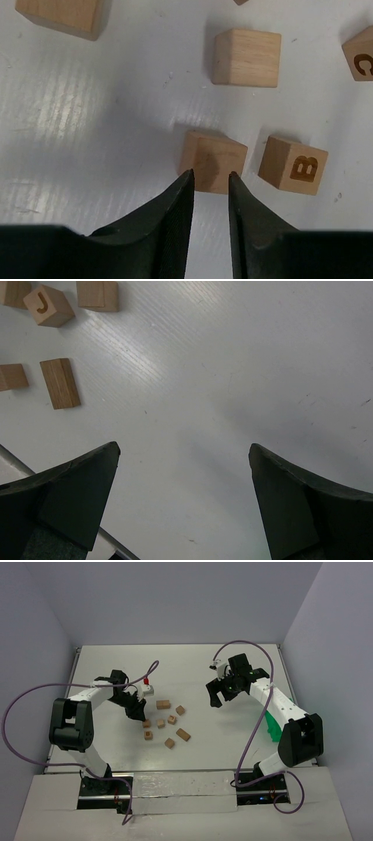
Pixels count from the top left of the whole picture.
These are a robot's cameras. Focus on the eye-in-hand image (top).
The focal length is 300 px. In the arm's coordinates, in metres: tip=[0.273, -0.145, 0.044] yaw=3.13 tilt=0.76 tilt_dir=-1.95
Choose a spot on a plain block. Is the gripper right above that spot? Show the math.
Plain block: at (213, 157)
Where the gripper would land: (203, 171)
Offset right in the image ~ 0.005 m
Offset up in the image ~ 0.007 m
Image right, in the arm's axes = (cos(yaw), sin(yaw)) = (cos(3.13), sin(3.13)) = (-1.000, 0.012)
Image up, in the arm's axes = (-sin(yaw), cos(yaw)) = (-0.012, -1.000)
Move = offset right * image right + offset up * image up = 0.005 * (-1.000, 0.012) + 0.007 * (-0.012, -1.000) = (-0.005, -0.007) m
Goal = tip + move = (0.273, -0.145) + (-0.005, -0.007) = (0.268, -0.152) m
Distance to move = sqrt((-0.005)**2 + (-0.007)**2) = 0.009 m
Lined up (within 0.02 m)? 0.009 < 0.02, so yes
